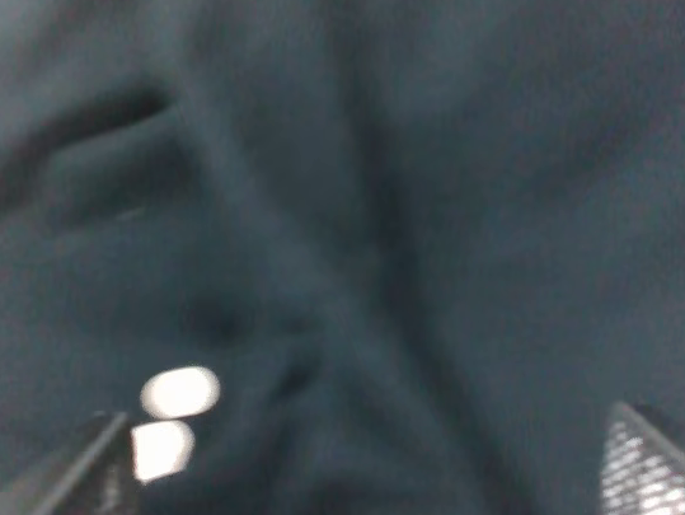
Prompt: depth of point (652, 309)
[1] 3 cm [2] 22 cm [3] 11 cm [4] 6 cm
Response: [2] 22 cm

Prompt: How far away does point (638, 439) sit from the point where this was shot?
[1] 5 cm [2] 11 cm [3] 23 cm
Response: [2] 11 cm

Prompt: How far into the scene is point (83, 60), counting from the camera?
[1] 24 cm [2] 12 cm
Response: [1] 24 cm

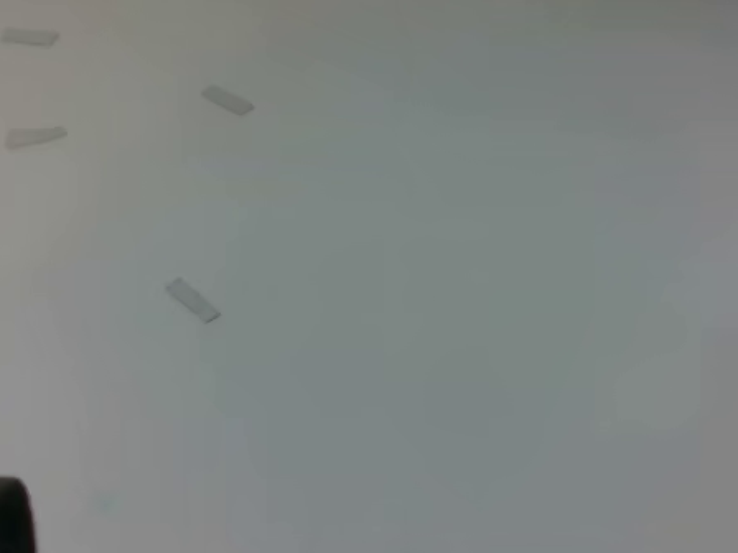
Prompt: depth of point (389, 478)
[1] 23 cm [2] 41 cm
Response: [2] 41 cm

Prompt: How far away does point (280, 534) sit from the point where this was shot?
[1] 39 cm [2] 64 cm
Response: [1] 39 cm

Prompt: How far into the scene is point (183, 140), counting from the camera?
[1] 55 cm [2] 112 cm [3] 227 cm
Response: [1] 55 cm

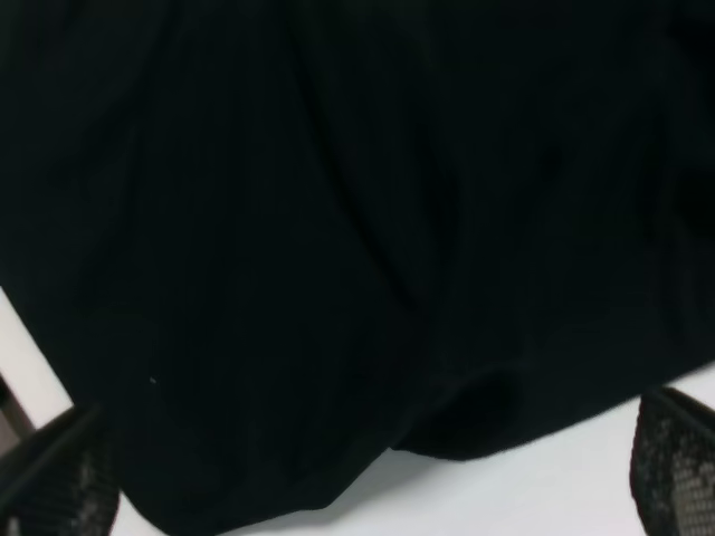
Prompt: depth of point (274, 471)
[1] 6 cm [2] 15 cm [3] 9 cm [4] 25 cm
Response: [4] 25 cm

Prompt: How far away does point (368, 295) sit from the point where this was shot?
[1] 136 cm [2] 79 cm [3] 26 cm [4] 45 cm
Response: [3] 26 cm

Prompt: How far into the scene is point (105, 271), counting from the camera?
[1] 8 cm [2] 17 cm [3] 25 cm [4] 12 cm
Response: [3] 25 cm

